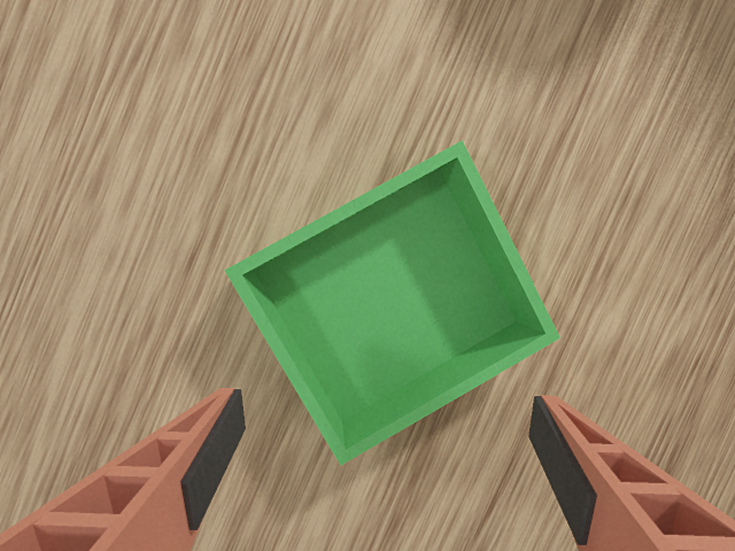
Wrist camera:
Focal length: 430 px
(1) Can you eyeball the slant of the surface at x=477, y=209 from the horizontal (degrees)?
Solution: 89°
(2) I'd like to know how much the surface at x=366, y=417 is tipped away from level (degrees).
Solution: 90°
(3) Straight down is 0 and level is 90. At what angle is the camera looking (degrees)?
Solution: 8°
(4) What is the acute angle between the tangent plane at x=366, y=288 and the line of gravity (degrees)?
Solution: 90°
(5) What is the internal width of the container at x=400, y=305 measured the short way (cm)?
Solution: 6.9 cm
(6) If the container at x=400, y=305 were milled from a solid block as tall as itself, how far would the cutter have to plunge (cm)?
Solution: 2.4 cm
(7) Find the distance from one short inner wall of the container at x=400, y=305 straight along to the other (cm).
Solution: 8.1 cm
